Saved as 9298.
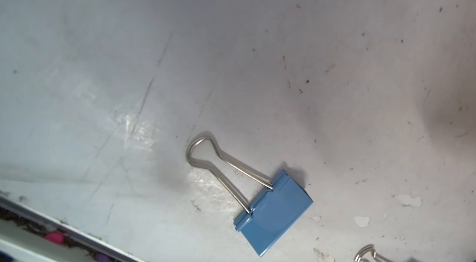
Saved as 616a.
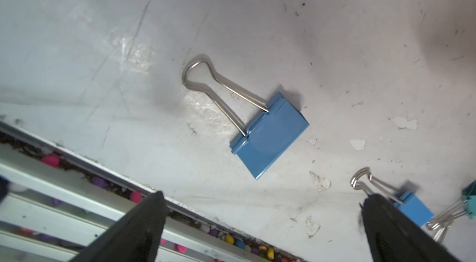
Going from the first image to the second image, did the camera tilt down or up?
Down.
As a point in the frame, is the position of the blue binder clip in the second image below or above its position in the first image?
Above.
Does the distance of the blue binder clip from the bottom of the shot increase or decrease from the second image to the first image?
Decrease.
